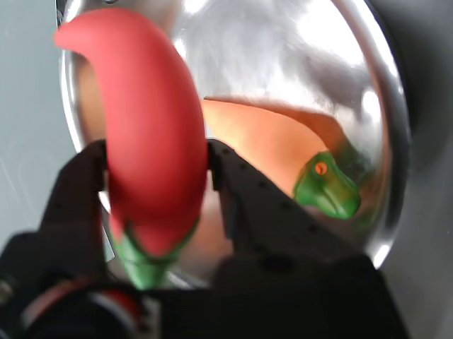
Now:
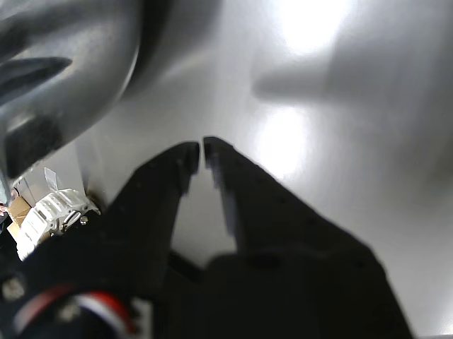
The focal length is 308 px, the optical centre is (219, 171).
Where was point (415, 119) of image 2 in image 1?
out of view
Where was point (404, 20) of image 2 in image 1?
out of view
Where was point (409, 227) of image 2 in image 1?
out of view
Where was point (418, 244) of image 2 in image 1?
out of view
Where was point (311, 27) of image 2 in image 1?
out of view
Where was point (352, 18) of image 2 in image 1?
out of view
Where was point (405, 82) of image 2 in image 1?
out of view
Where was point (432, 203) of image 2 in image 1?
out of view
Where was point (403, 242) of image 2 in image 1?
out of view
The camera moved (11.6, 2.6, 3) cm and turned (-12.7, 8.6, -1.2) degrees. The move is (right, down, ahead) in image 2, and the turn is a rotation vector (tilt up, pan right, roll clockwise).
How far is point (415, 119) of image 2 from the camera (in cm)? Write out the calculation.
Match in image 1: out of view, so can't triangulate
Depth ≈ 10.0 cm
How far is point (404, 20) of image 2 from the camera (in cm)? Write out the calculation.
Match in image 1: out of view, so can't triangulate
Depth ≈ 8.1 cm
